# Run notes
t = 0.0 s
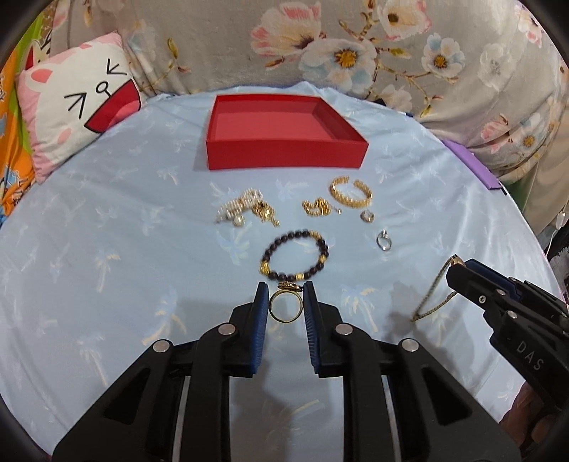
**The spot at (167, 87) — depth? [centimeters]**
48.0 centimetres

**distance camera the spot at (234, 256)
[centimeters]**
20.5 centimetres

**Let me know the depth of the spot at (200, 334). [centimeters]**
15.2 centimetres

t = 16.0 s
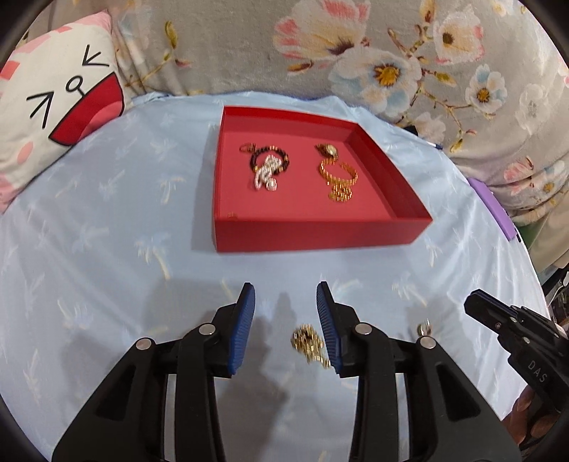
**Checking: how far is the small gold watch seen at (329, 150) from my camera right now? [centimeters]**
32.5 centimetres

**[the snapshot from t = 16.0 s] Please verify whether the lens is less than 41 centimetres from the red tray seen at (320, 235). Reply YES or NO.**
YES

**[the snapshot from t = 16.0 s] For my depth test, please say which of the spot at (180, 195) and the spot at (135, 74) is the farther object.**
The spot at (135, 74)

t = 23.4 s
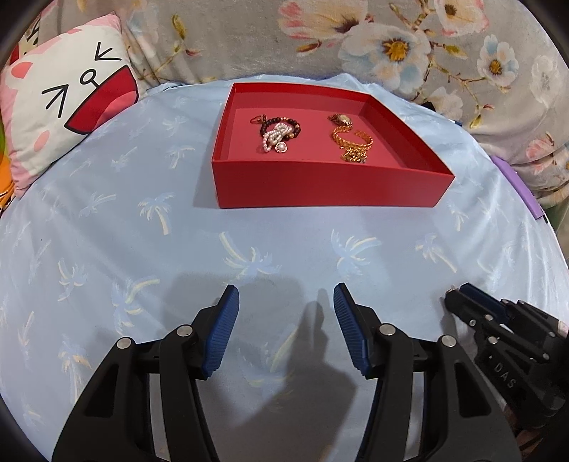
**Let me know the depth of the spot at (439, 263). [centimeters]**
16.7 centimetres

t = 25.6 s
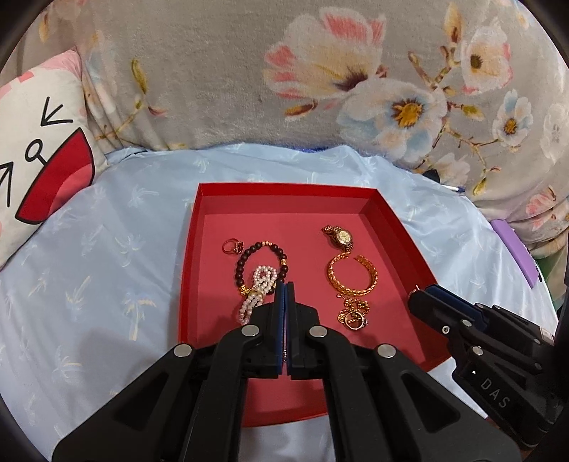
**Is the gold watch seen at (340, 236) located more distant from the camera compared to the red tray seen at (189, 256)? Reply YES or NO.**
YES

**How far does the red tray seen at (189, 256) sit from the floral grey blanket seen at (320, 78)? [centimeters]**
31.2 centimetres

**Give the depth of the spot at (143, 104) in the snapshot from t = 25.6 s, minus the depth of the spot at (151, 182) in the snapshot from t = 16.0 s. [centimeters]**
5.5 centimetres

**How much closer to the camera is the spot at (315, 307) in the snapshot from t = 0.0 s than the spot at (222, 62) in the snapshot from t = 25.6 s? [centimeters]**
15.9 centimetres

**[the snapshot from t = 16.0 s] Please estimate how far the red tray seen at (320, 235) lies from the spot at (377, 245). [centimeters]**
8.5 centimetres

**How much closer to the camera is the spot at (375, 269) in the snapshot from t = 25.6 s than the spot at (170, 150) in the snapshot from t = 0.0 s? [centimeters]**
7.9 centimetres

